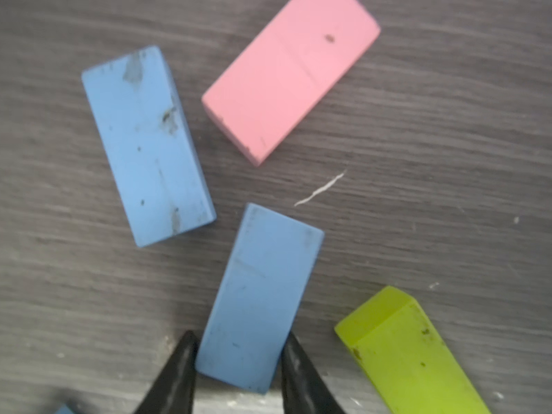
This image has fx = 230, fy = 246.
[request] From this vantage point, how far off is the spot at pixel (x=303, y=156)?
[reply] It's 3.9 inches away.
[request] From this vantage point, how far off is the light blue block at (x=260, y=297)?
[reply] It's 3.2 inches away.
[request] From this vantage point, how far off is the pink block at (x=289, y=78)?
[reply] It's 3.1 inches away.
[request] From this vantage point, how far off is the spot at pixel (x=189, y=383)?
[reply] It's 3.0 inches away.
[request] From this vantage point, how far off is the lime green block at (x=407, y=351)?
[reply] It's 3.5 inches away.
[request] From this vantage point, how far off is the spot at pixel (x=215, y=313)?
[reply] It's 3.1 inches away.
